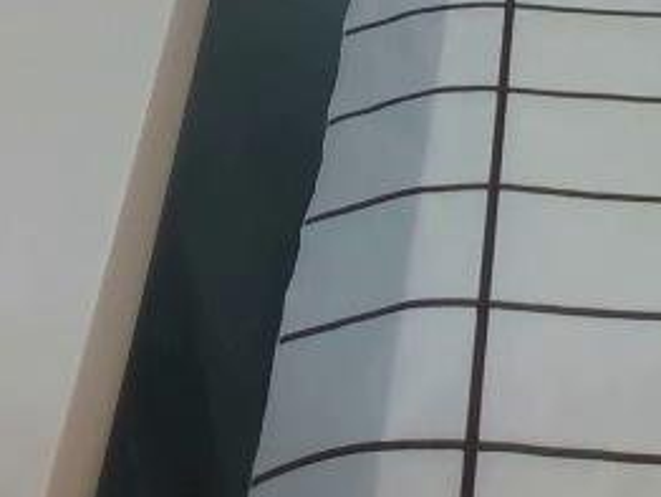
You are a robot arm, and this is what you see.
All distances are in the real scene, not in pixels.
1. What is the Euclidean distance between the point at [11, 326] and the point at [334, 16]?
13.4 in.
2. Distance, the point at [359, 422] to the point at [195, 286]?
16.4 in.
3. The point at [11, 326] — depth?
14.4 in.
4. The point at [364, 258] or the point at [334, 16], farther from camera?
The point at [334, 16].
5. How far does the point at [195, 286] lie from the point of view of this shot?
30.1 in.
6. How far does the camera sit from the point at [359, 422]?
14.1 in.
